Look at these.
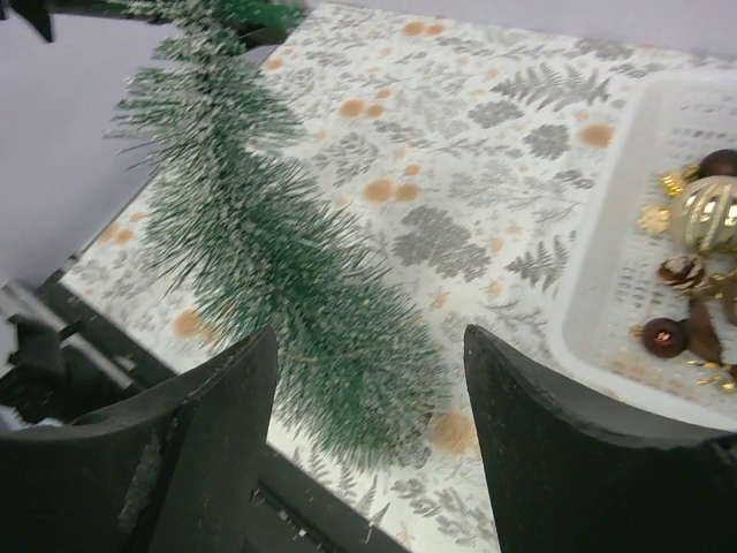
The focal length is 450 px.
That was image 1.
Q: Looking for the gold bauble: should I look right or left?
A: Right
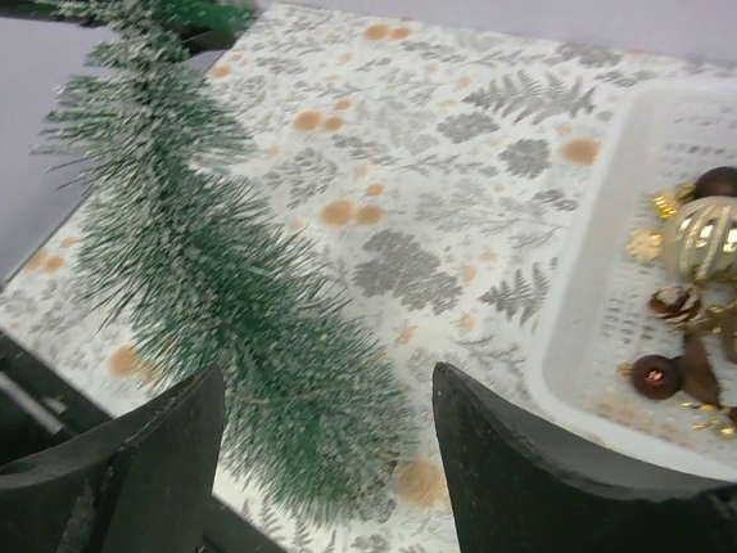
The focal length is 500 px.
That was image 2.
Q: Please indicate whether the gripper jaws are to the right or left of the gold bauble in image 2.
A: Left
